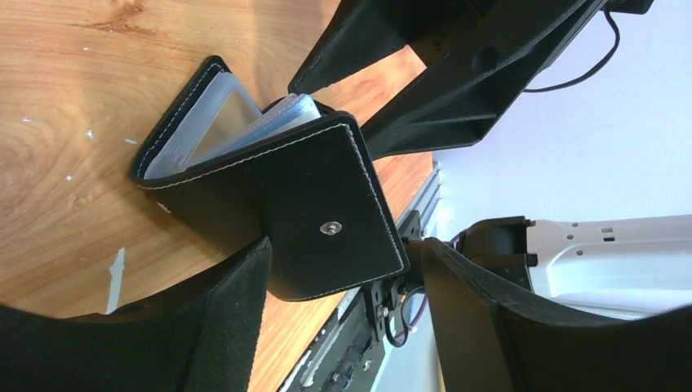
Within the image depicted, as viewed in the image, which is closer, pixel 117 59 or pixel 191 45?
pixel 117 59

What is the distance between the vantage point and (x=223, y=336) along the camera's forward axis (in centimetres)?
9.0

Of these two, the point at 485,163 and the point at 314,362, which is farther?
the point at 485,163

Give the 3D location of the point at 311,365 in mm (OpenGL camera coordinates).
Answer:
(-29, -118, -251)

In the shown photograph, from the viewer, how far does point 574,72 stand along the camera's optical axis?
0.55 meters

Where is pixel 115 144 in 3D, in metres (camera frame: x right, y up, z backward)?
(-0.085, 0.020, -0.125)

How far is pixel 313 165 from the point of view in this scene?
0.11 m

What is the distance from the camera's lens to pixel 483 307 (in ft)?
0.28

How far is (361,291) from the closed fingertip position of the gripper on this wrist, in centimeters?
20.0

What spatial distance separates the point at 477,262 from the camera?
349mm

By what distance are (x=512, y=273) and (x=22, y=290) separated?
336 millimetres

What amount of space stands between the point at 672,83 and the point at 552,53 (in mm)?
567

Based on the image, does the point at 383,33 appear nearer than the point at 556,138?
Yes

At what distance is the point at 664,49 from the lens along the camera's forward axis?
50.4cm

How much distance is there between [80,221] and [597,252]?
0.36 meters

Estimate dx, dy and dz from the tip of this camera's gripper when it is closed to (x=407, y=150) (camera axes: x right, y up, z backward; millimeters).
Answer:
(29, 43, -30)

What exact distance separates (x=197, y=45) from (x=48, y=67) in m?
0.06

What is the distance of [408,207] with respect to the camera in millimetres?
484

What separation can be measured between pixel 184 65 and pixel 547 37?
14.5 cm

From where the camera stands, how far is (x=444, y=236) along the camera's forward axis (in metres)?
0.73

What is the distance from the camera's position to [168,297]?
83 millimetres

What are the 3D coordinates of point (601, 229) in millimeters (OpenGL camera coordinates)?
(227, -27, -317)

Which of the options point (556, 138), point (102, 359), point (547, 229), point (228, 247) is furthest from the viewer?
point (556, 138)

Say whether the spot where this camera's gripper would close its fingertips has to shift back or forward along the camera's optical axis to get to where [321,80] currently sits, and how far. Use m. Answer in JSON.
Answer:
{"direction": "forward", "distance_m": 0.029}

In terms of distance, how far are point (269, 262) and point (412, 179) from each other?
382 millimetres

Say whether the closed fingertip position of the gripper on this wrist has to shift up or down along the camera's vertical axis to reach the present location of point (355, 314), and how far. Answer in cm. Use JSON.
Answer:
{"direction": "down", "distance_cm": 8.6}

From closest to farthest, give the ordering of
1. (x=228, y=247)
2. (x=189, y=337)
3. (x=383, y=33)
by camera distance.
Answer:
(x=189, y=337)
(x=228, y=247)
(x=383, y=33)
